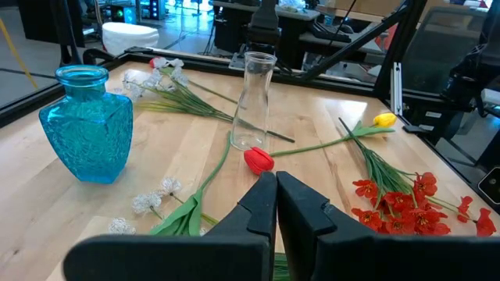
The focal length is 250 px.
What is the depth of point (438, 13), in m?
1.522
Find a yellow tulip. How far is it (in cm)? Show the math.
Pixel: (384, 119)
Edge pixels: (373, 120), (396, 120)
Size in the image = 396 - 373 = 23 px
True size ≈ 5.2 cm
Distance from the camera = focal length · true size / size in the image = 250 · 5.2 / 23 = 56.5 cm
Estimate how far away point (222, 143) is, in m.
0.414
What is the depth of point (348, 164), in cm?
41.0
